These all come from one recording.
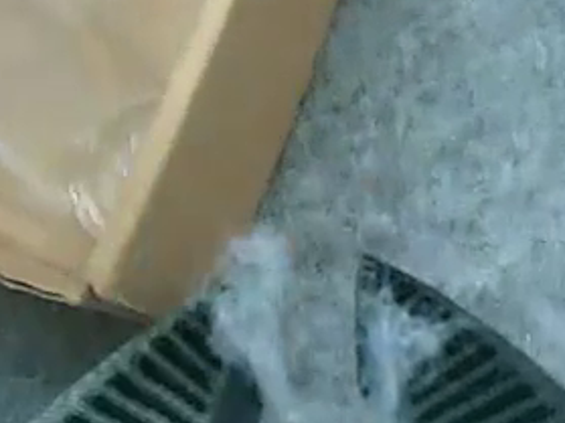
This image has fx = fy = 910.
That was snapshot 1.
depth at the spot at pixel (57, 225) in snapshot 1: 7.9 inches
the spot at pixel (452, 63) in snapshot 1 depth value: 7.1 inches
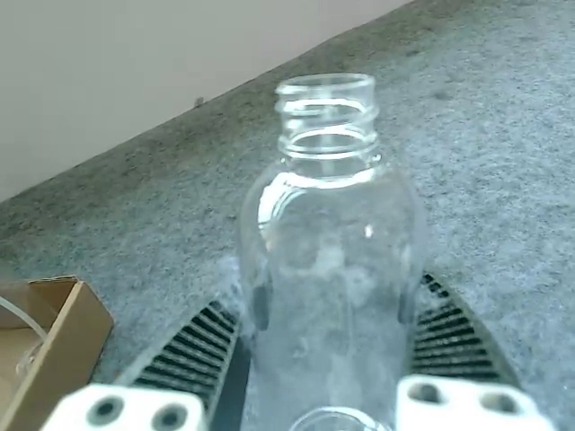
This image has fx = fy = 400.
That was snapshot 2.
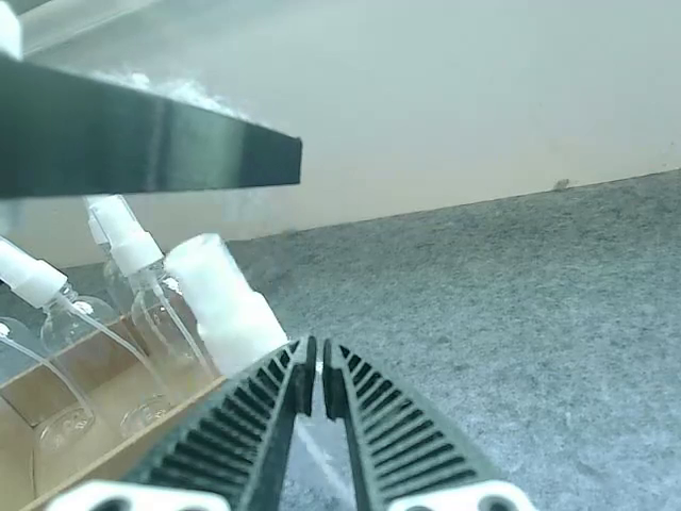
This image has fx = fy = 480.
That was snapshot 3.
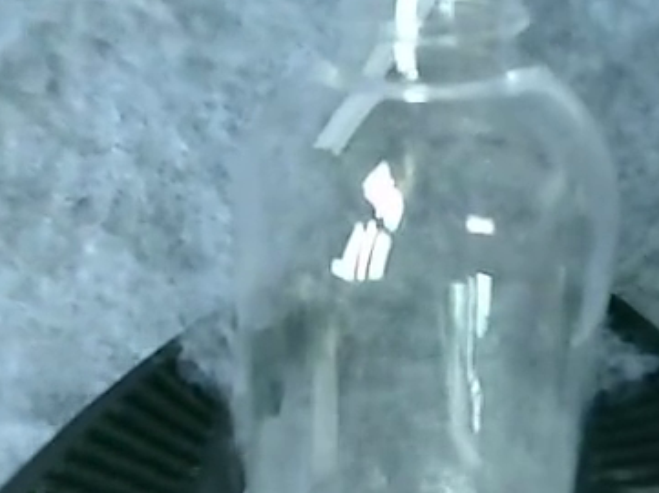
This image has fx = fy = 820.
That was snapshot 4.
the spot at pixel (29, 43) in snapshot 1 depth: 8.7 inches
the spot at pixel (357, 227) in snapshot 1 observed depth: 7.1 inches
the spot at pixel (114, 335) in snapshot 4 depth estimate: 4.1 inches
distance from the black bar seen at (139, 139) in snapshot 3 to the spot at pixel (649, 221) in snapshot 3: 13.8 inches
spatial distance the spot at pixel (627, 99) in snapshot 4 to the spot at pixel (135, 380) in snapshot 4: 2.7 inches
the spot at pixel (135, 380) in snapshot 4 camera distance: 4.3 inches
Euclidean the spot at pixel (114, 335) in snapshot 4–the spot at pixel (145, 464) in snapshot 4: 0.6 inches
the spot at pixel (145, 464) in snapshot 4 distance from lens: 3.8 inches
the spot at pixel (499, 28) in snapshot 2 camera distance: 18.6 inches
